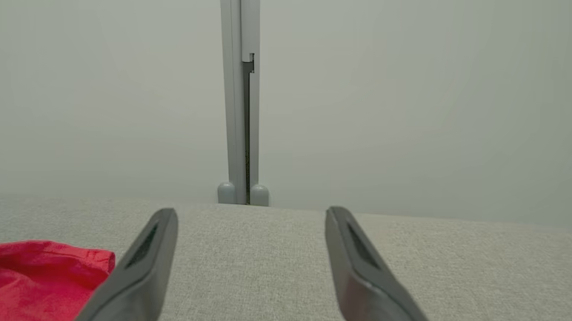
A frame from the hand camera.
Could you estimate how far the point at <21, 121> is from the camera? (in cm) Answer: around 73.2 cm
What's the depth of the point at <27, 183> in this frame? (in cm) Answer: around 78.9 cm
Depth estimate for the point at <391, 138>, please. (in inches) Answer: around 28.0 in
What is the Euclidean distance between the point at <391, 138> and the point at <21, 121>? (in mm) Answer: around 772 mm
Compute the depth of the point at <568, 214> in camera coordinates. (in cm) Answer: around 75.5 cm
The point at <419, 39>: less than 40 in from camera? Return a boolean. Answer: true
